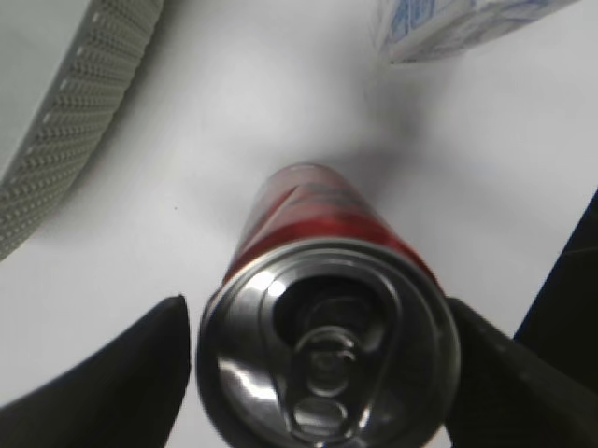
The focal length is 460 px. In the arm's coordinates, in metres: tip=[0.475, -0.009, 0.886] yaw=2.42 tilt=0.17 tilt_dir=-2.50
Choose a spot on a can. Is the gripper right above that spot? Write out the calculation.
Can: at (326, 336)
Going straight down, the gripper lands at: (307, 329)
Offset right in the picture ≈ 0.002 m
Offset up in the picture ≈ 0.015 m
Picture right, in the arm's axes = (cos(yaw), sin(yaw)) = (cos(2.42), sin(2.42)) = (-0.751, 0.661)
Picture up, in the arm's axes = (-sin(yaw), cos(yaw)) = (-0.661, -0.751)
Move = offset right × picture right + offset up × picture up = 0.002 × (-0.751, 0.661) + 0.015 × (-0.661, -0.751) = (-0.011, -0.010) m
Goal = tip + move = (0.475, -0.009) + (-0.011, -0.010) = (0.464, -0.019) m
Length of the move = √((-0.011)² + (-0.010)²) = 0.015 m
Lined up (within 0.02 m)? 0.015 < 0.02, so yes
